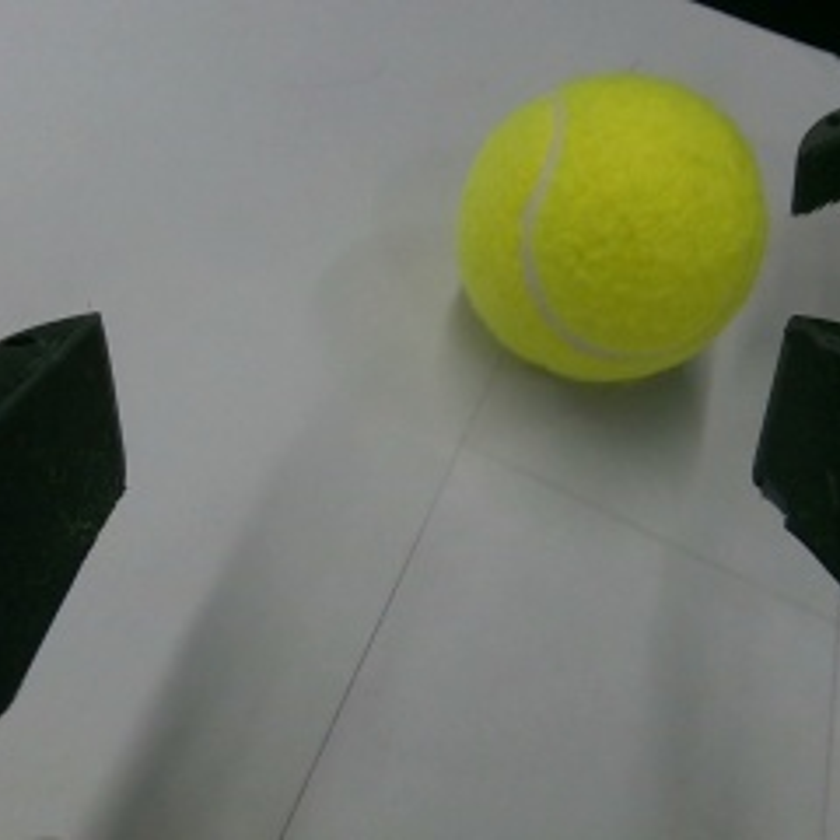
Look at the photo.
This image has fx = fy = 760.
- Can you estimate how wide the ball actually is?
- approximately 6.2 centimeters
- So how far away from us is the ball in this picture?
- approximately 14.1 centimeters
